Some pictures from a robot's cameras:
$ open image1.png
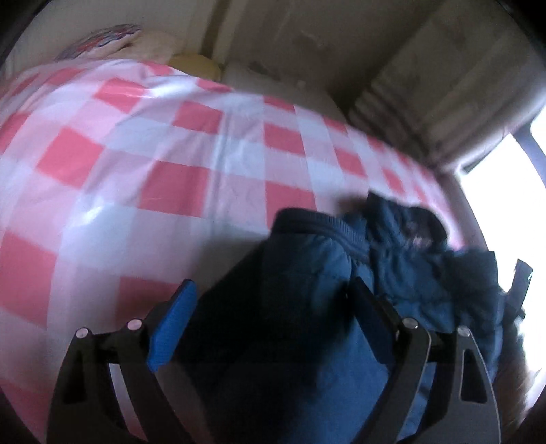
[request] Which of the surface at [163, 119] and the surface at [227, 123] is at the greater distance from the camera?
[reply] The surface at [227, 123] lies farther out.
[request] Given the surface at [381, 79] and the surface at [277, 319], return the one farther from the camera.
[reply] The surface at [381, 79] is the farther one.
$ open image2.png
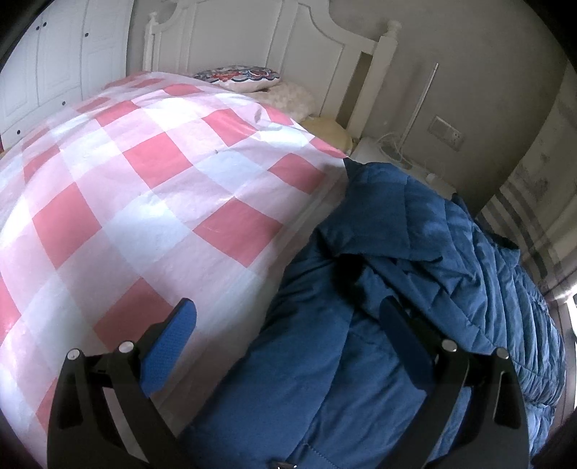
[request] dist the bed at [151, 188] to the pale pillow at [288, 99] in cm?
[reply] My estimate is 72.5 centimetres.
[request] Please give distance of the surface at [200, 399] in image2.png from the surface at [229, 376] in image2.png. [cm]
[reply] The distance is about 2.6 centimetres.
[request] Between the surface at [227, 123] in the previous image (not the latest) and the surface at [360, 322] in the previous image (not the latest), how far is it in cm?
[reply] About 25.5 centimetres, straight-line.
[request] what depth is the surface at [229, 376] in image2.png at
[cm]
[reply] Roughly 9.3 centimetres.
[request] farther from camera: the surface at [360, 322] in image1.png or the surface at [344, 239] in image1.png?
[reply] The surface at [344, 239] in image1.png is the farther one.
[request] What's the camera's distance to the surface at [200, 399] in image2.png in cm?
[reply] Depth: 9.0 centimetres.
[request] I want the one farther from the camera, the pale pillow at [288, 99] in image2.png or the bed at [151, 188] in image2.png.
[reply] The pale pillow, it's more distant.
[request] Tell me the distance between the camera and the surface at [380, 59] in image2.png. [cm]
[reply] It's about 58.8 centimetres away.
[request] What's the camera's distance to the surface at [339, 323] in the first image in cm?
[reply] It's 9.7 centimetres away.
